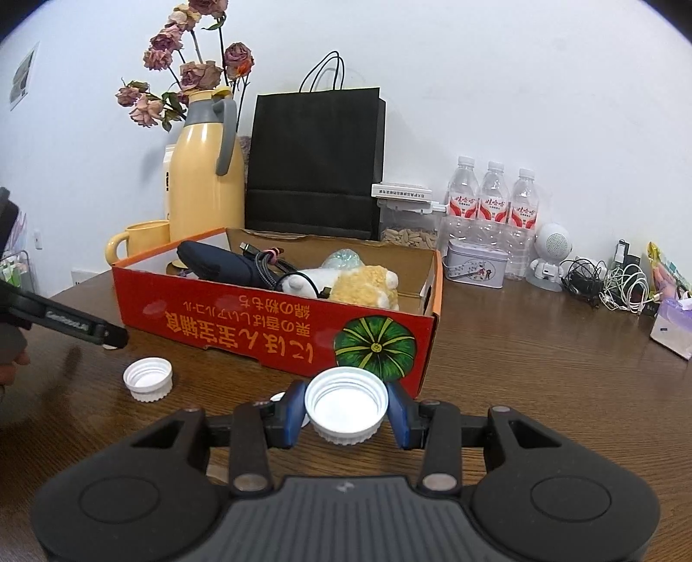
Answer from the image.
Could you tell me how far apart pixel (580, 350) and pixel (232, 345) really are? My estimate is 39.3 cm.
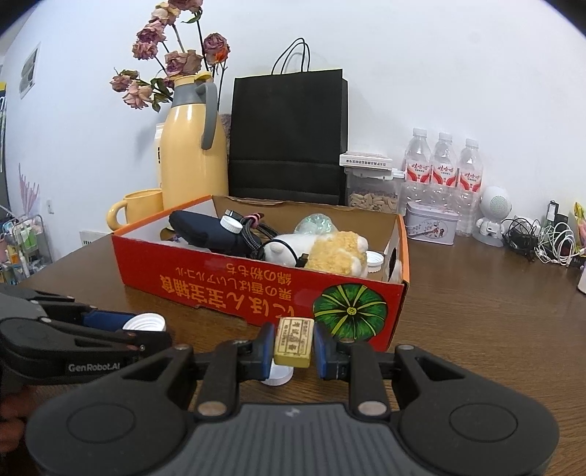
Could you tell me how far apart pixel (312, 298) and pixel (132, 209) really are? My estimate is 46.3 cm.
